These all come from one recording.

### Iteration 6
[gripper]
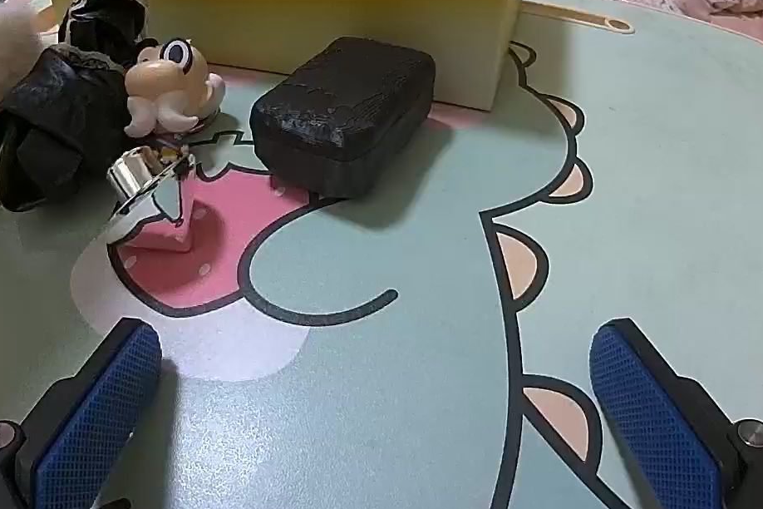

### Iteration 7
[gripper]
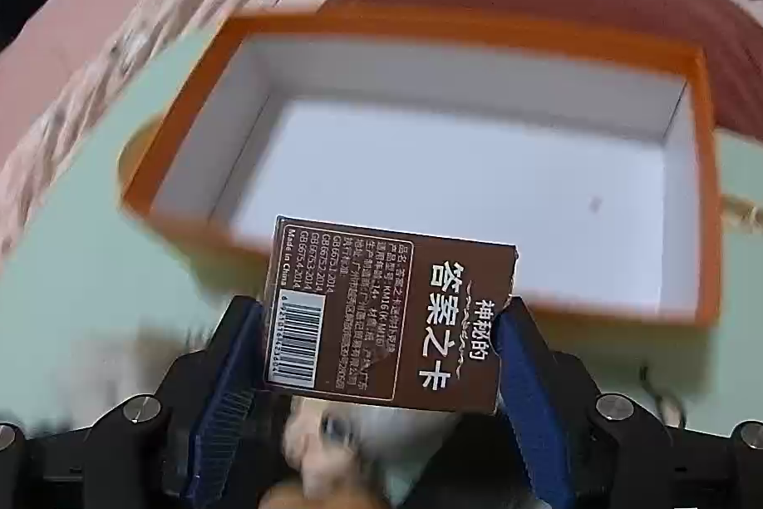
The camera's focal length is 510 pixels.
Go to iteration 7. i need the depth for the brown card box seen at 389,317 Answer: It's 10.8 centimeters away.
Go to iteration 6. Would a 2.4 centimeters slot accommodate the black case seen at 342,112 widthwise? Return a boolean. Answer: False
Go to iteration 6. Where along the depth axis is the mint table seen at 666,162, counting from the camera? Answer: Roughly 16.7 centimeters from the viewpoint.
